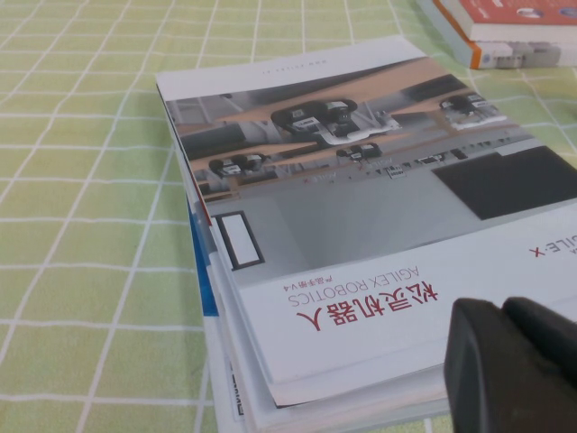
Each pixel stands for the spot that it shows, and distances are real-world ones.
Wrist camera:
The spot at pixel <422, 71> and the spot at pixel <378, 36> sit about 0.13m from each other.
The z-distance from the camera to the spot at pixel <177, 266> is 0.31m.
Of the spot at pixel <86, 244> and the spot at pixel <422, 71>, the shallower in depth is the spot at pixel <86, 244>.
Of the spot at pixel <378, 36> and the spot at pixel <400, 288>, the one in front from the camera's view is the spot at pixel <400, 288>.
The camera is separated from the spot at pixel <270, 381> by 0.21m.
The spot at pixel <283, 367> is at a depth of 0.22m.
